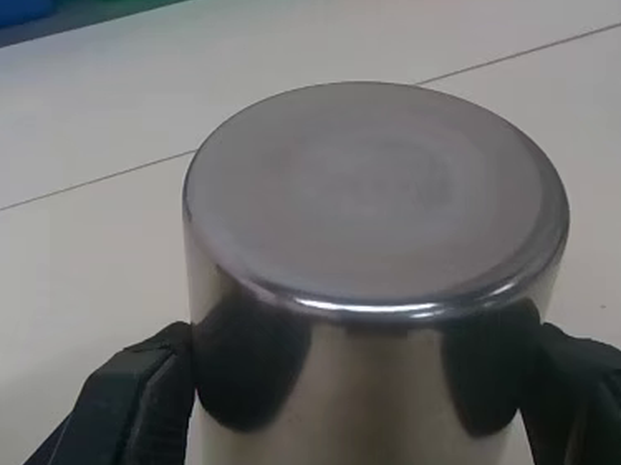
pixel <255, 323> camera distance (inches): 3.1
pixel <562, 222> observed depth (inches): 3.4
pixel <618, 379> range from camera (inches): 2.9
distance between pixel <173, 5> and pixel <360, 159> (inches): 8.3
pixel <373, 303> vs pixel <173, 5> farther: pixel <173, 5>
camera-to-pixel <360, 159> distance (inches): 3.8
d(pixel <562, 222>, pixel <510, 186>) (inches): 0.3
